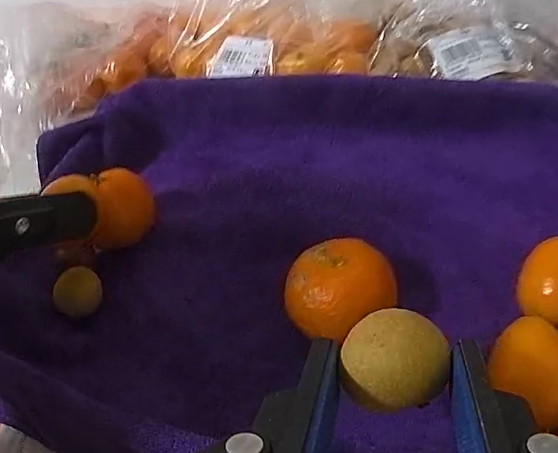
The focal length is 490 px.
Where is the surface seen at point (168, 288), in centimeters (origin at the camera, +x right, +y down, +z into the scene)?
(-5.3, 2.9, 22.4)

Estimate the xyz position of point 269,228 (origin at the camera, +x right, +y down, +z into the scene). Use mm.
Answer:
(-5, 1, 233)

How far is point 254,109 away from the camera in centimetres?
28.8

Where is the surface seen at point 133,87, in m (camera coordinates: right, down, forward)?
(-0.103, -0.093, 0.315)

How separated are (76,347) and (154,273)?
5.3 cm

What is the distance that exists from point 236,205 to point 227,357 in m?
0.09

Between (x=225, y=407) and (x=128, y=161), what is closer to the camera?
(x=225, y=407)

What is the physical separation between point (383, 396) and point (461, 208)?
135mm

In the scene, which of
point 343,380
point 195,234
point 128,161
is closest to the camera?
point 343,380

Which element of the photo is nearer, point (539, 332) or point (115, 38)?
point (539, 332)

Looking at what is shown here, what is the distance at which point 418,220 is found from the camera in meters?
0.21

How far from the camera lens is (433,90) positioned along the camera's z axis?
0.796 feet

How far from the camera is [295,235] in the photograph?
22.6 centimetres

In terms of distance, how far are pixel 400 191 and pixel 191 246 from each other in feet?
0.35

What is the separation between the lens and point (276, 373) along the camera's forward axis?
180 mm

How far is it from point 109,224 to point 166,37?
23.4 cm

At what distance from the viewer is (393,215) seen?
0.727 feet

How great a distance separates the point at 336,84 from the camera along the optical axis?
0.864 ft

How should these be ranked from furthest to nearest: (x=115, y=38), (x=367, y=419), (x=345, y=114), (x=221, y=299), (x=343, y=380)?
(x=115, y=38)
(x=345, y=114)
(x=221, y=299)
(x=367, y=419)
(x=343, y=380)

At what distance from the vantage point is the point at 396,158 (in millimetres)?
252

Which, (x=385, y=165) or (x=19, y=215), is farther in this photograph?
(x=385, y=165)

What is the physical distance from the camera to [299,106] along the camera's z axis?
27.7cm

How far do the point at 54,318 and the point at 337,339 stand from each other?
14.3 centimetres
